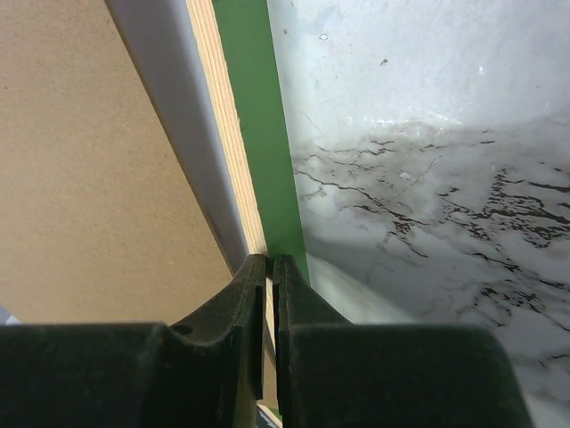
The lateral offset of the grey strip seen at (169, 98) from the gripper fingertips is 4.7 cm to the left.
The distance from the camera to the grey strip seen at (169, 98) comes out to 15.8 cm.
